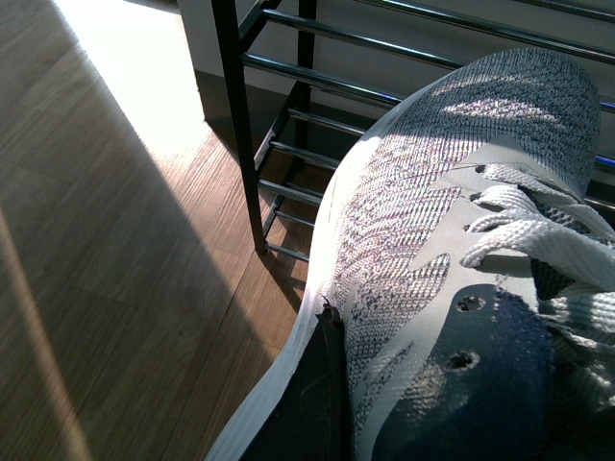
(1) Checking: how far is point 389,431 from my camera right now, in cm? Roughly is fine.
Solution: about 6 centimetres
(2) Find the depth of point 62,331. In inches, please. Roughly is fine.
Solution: about 22 inches
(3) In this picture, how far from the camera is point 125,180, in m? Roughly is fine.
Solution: about 0.70 metres
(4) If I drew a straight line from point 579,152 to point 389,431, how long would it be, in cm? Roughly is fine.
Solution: about 15 centimetres
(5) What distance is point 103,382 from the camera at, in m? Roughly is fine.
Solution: about 0.54 metres
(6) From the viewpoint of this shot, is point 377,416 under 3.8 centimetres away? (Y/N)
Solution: N
